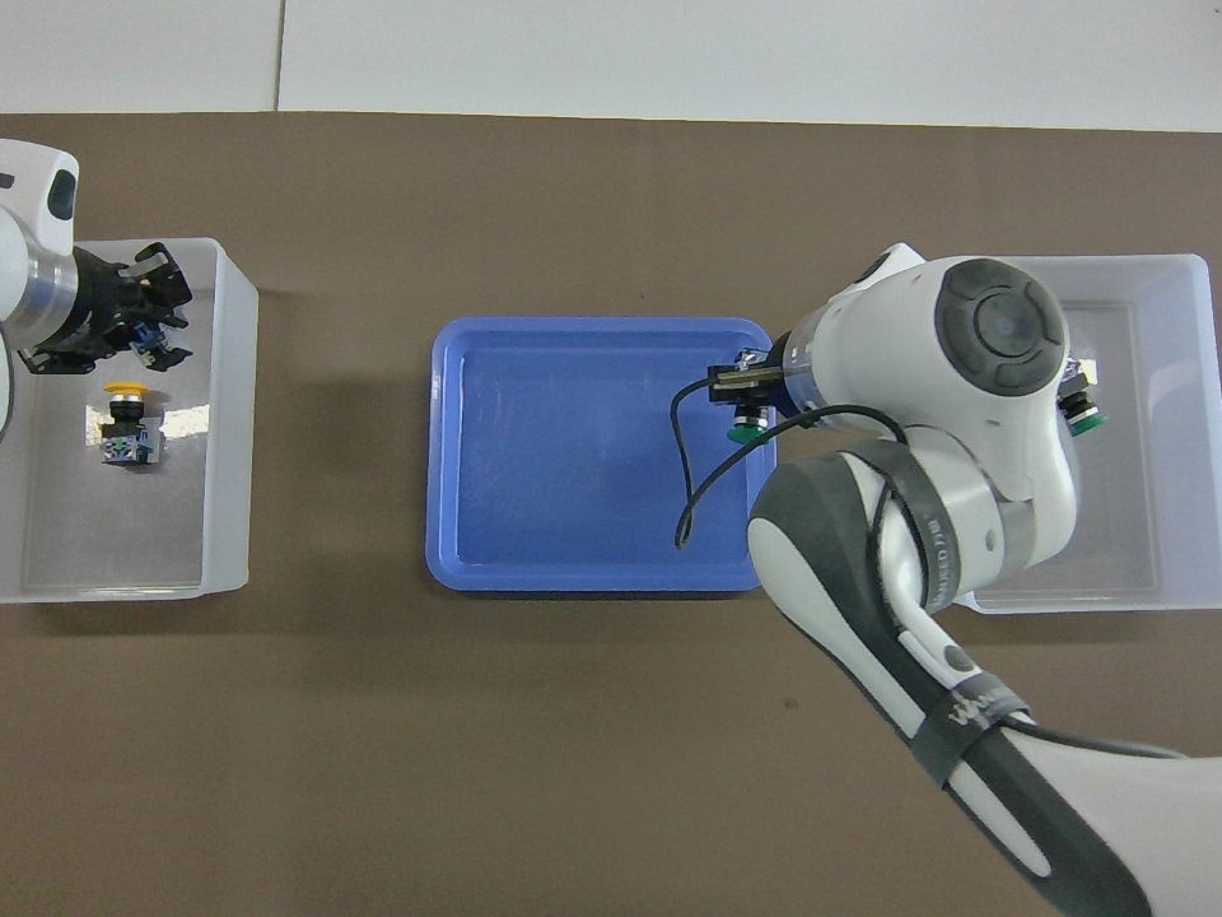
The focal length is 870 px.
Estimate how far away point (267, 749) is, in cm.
83.0
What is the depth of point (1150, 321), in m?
0.890
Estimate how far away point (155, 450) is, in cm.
86.4
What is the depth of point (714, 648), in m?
0.854
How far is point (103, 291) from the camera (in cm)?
60.7
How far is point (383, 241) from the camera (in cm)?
90.6
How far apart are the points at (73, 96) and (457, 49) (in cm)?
41.4
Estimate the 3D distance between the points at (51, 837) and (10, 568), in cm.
25.7
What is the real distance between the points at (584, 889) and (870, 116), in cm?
83.8
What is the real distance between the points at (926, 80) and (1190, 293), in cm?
34.9
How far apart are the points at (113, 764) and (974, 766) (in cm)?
79.5
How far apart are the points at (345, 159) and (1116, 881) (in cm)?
90.6
